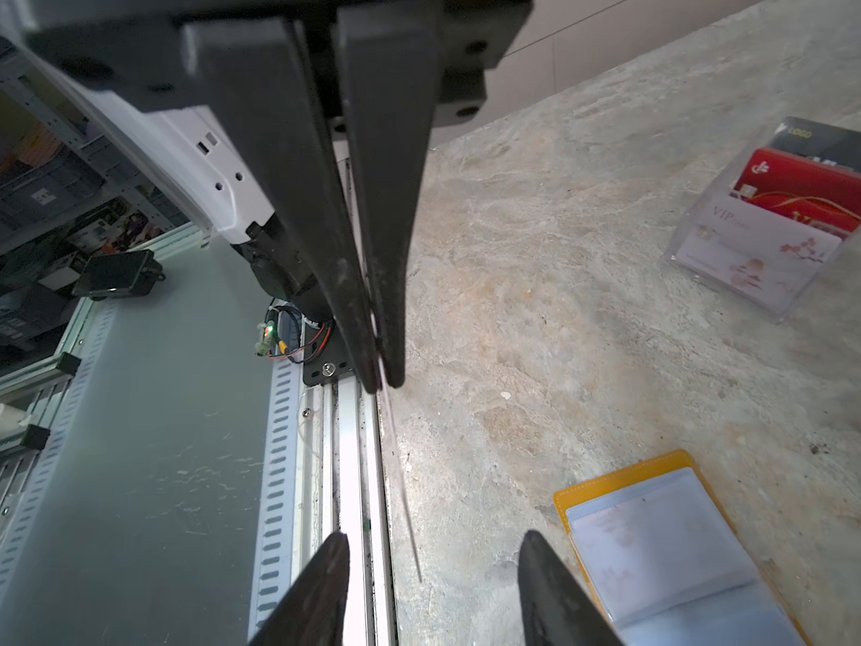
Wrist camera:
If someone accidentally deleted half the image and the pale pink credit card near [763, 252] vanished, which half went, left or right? right
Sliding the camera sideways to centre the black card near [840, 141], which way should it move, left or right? right
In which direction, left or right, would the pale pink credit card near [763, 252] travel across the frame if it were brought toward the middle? left
